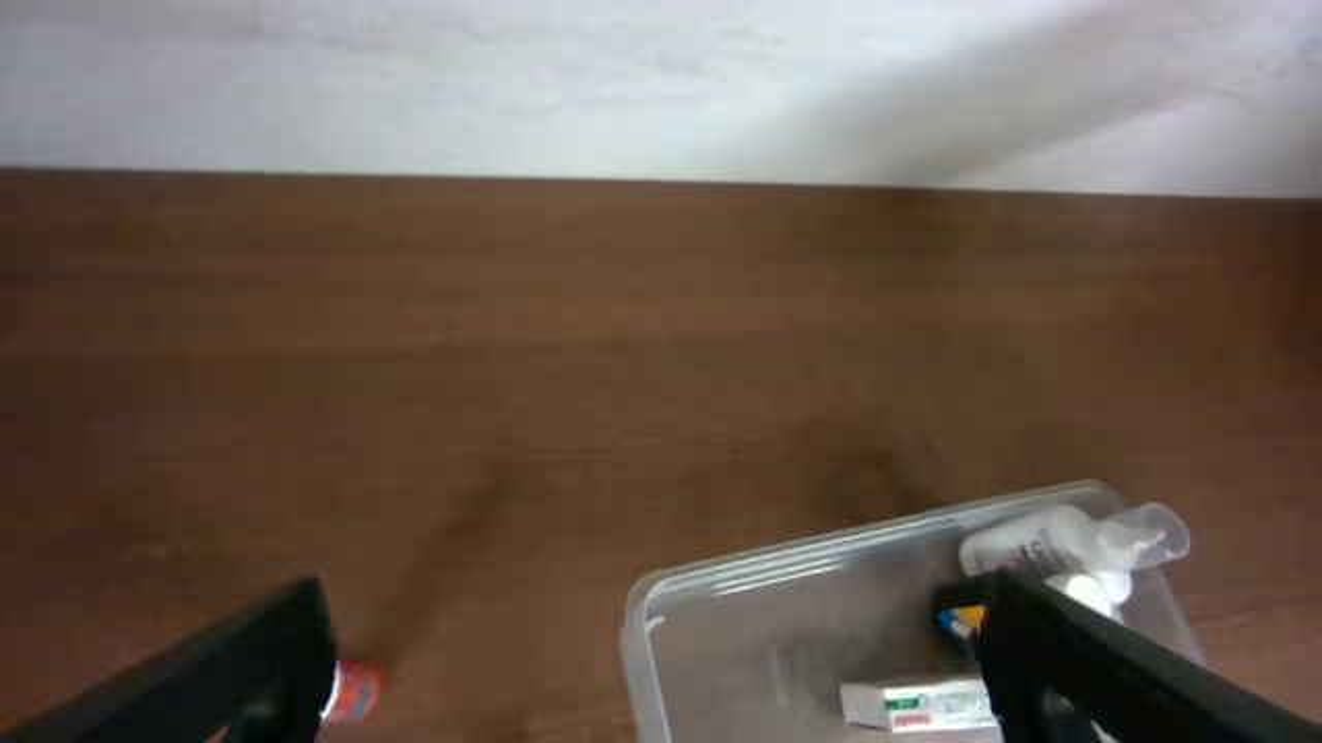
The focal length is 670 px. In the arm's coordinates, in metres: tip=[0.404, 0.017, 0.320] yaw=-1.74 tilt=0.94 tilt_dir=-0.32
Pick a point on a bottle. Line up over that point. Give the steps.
Bottle: at (1054, 539)
Where the gripper would land: (537, 687)
Gap right in the image ≈ 0.290 m
Gap up in the image ≈ 0.082 m
Image right, in the arm's axes = (cos(yaw), sin(yaw)) = (cos(-1.74), sin(-1.74)) = (-0.168, -0.986)
Image up, in the arm's axes = (-sin(yaw), cos(yaw)) = (0.986, -0.168)
Move = gap right × image right + gap up × image up = 0.290 × (-0.168, -0.986) + 0.082 × (0.986, -0.168) = (0.032, -0.300) m
New position = tip + move = (0.404, 0.017) + (0.032, -0.300) = (0.436, -0.283) m
Length of the move = √(0.032² + (-0.300)²) = 0.302 m
Lined up before moving (within 0.02 m)? 0.302 ≥ 0.02, so no
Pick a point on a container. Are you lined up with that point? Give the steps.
Container: at (759, 626)
Where the gripper would land: (537, 687)
Gap right in the image ≈ 0.136 m
Gap up in the image ≈ 0.039 m
Image right, in the arm's axes = (cos(yaw), sin(yaw)) = (cos(-1.74), sin(-1.74)) = (-0.168, -0.986)
Image up, in the arm's axes = (-sin(yaw), cos(yaw)) = (0.986, -0.168)
Move = gap right × image right + gap up × image up = 0.136 × (-0.168, -0.986) + 0.039 × (0.986, -0.168) = (0.016, -0.141) m
New position = tip + move = (0.404, 0.017) + (0.016, -0.141) = (0.420, -0.124) m
Length of the move = √(0.016² + (-0.141)²) = 0.142 m
Lined up (within 0.02 m)? 0.142 ≥ 0.02, so no
